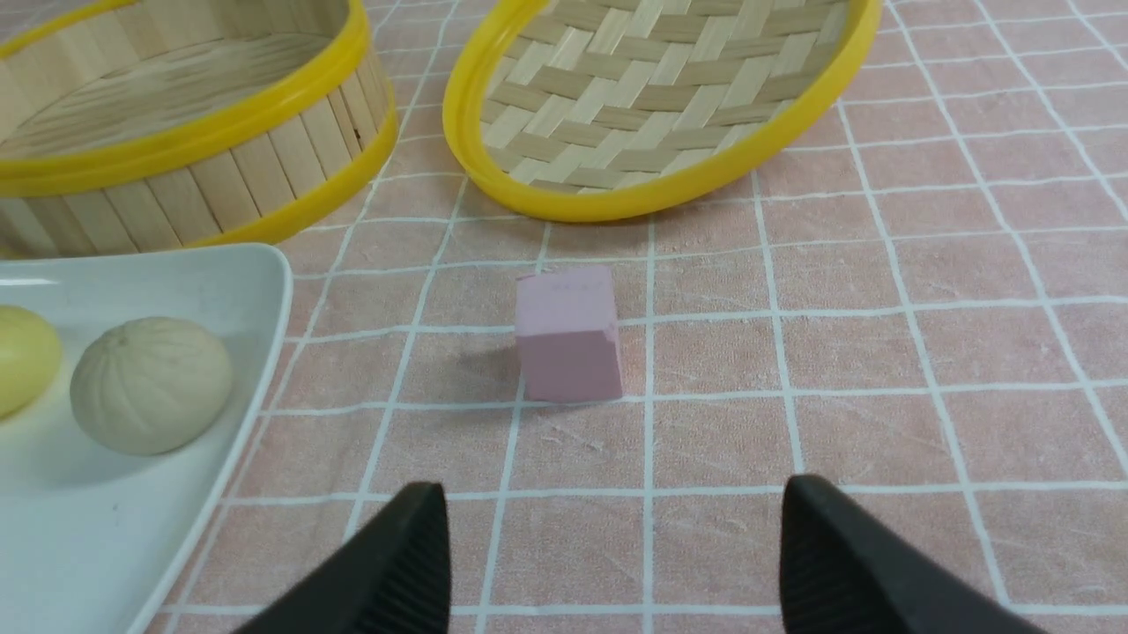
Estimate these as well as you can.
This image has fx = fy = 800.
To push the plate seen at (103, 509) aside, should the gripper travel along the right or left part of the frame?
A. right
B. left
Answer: B
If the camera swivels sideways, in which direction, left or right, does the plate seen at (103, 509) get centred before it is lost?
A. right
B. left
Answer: B
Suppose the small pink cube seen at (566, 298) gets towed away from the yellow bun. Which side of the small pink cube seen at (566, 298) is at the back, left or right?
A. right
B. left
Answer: B
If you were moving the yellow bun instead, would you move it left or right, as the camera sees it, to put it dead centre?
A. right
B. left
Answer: A
